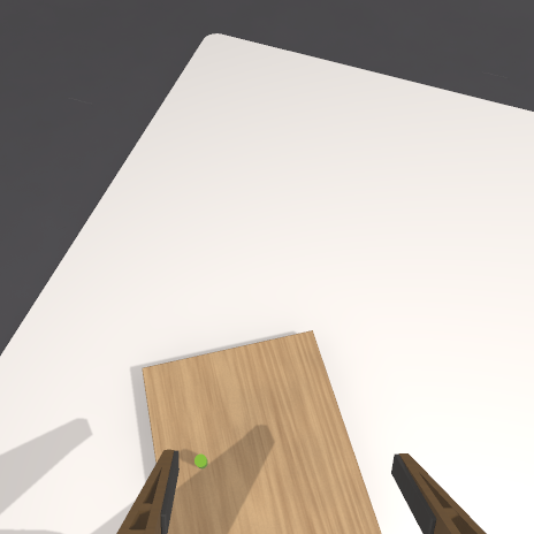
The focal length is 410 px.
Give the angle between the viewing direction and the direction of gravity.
Approximately 31 deg
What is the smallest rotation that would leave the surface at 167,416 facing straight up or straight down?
Approximately 0 deg
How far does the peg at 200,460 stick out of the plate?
Approximately 1.2 centimetres
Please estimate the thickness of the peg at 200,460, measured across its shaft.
Approximately 0.6 centimetres
